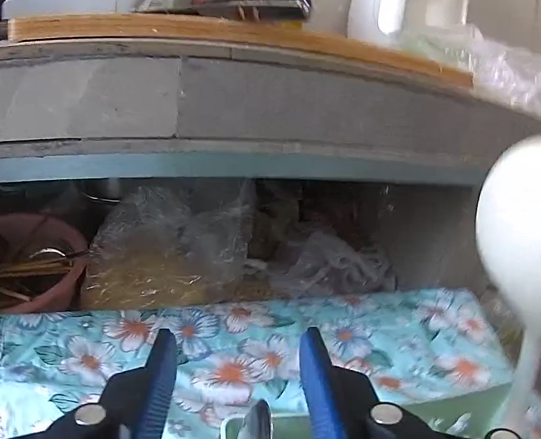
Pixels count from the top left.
Next, the distance between the concrete counter near (172,100) and the cutting board near (225,31).
Options: 9.3 cm | 4.6 cm | 6.6 cm
6.6 cm

The pink basin near (8,270) is how far from the camera?
Options: 48.9 cm | 26.8 cm | 89.4 cm
48.9 cm

Depth comparison between the cutting board near (225,31) and point (407,189): which is farther?
Options: point (407,189) | the cutting board near (225,31)
point (407,189)

